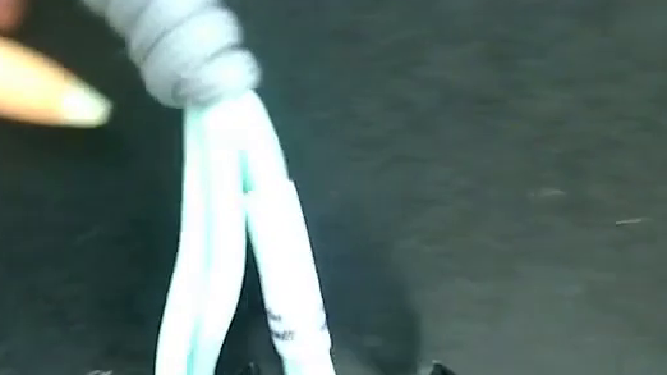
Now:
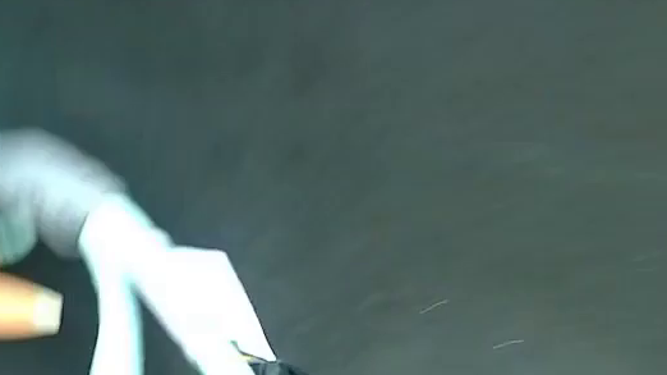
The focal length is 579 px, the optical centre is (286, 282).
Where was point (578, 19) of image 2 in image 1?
out of view
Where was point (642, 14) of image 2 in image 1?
out of view
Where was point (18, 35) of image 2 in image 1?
out of view
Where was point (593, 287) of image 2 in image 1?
out of view
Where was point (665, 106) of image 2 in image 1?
out of view
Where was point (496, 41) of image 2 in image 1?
out of view
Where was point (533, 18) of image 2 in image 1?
out of view
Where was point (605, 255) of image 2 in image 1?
out of view
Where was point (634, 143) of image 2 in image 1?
out of view
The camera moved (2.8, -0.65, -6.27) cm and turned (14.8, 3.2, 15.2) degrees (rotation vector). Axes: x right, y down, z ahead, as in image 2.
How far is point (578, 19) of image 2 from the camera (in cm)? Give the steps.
Same point in image 1: out of view, so can't triangulate
Depth ≈ 21.4 cm
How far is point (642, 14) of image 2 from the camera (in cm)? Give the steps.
Same point in image 1: out of view, so can't triangulate
Depth ≈ 22.1 cm
